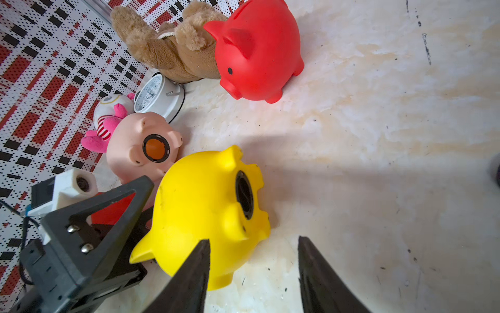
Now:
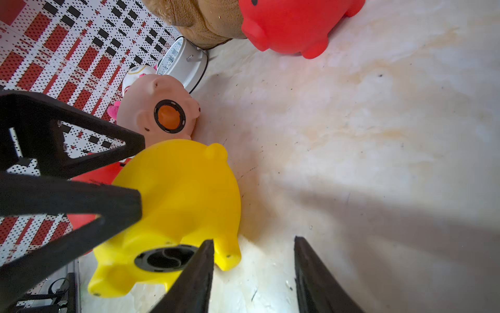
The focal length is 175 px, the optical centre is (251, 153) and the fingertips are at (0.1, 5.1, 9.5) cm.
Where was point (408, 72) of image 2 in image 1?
[329, 119]
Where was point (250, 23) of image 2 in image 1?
[227, 82]
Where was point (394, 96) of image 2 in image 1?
[322, 134]
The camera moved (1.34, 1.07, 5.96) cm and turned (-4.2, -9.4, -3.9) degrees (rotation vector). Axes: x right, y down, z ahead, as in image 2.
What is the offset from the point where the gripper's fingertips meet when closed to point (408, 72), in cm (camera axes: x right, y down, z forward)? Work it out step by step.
Same point in image 1: (329, 119)
Lens distortion: small
Without the rotation = (329, 119) rotated by (4.2, 9.4, 3.9) degrees = (371, 109)
Parallax in x = 371 - 408 = -37 px
Pixels from centre = 371 - 251 = 120 px
Depth = (focal length * move right - pixels from centre * move ahead) / parallax = (175 * 1.34 - 120 * 5.96) / (-37) = (234.5 - 715.2) / (-37) = -480.7 / (-37) = 13.0 cm
Right of the camera ~ 11.7 cm
Down from the camera ~ -5.6 cm
From the fingertips = (right, down, depth) - fingertips = (11.7, -5.6, 13.0) - (0.1, 5.1, 9.5) = (11.6, -10.7, 3.5) cm
Between the fingers? no
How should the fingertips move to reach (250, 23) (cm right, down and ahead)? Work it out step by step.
Same point in image 1: (227, 82)
Lens distortion: small
Without the rotation = (227, 82) rotated by (4.2, 9.4, 3.9) degrees = (261, 67)
Parallax in y = 67 - 23 = 44 px
Pixels from centre = 67 - 153 = -86 px
Depth = (focal length * move down - pixels from centre * move ahead) / parallax = (175 * 1.07 - (-86) * 5.96) / 44 = (187.25 - (-512.56)) / 44 = 699.81 / 44 = 15.9 cm
Right of the camera ~ -0.1 cm
Down from the camera ~ -11.0 cm
From the fingertips = (right, down, depth) - fingertips = (-0.1, -11.0, 15.9) - (0.1, 5.1, 9.5) = (-0.2, -16.1, 6.4) cm
Between the fingers? no
